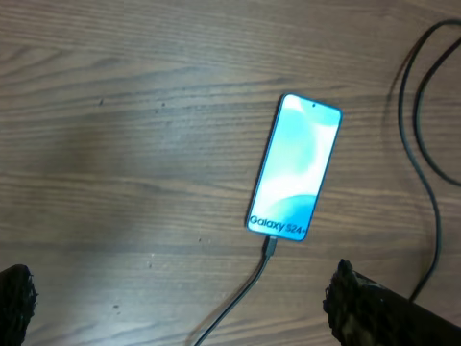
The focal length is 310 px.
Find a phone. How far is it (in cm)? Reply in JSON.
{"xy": [307, 120], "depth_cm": 34.4}
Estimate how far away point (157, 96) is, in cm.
32.1
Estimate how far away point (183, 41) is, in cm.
31.9
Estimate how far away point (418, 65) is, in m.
0.37
